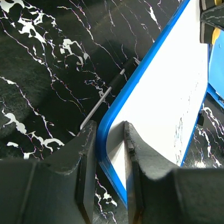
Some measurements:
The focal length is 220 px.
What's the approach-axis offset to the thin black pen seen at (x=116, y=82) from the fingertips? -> I'd say 144 mm.
